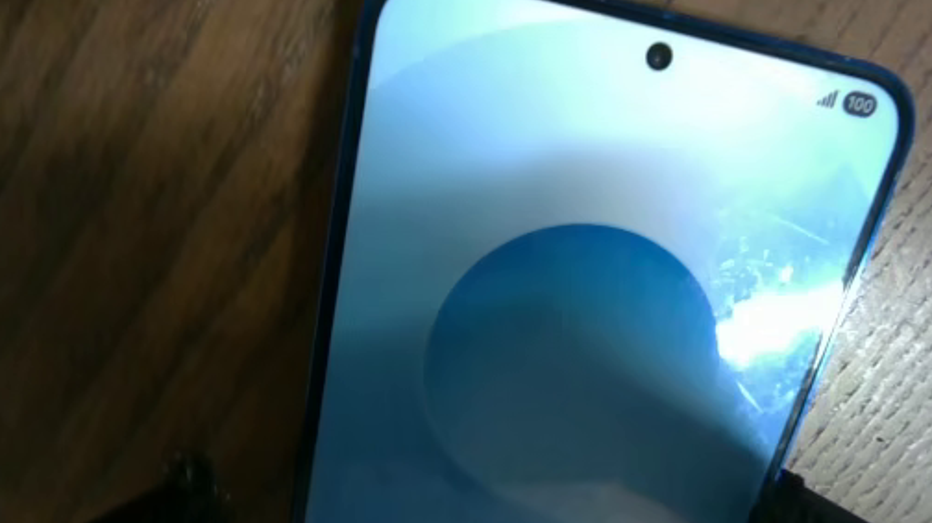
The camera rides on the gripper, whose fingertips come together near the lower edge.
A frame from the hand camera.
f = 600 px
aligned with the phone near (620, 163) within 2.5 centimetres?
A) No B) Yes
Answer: A) No
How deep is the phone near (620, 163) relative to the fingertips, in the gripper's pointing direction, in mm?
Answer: 16 millimetres
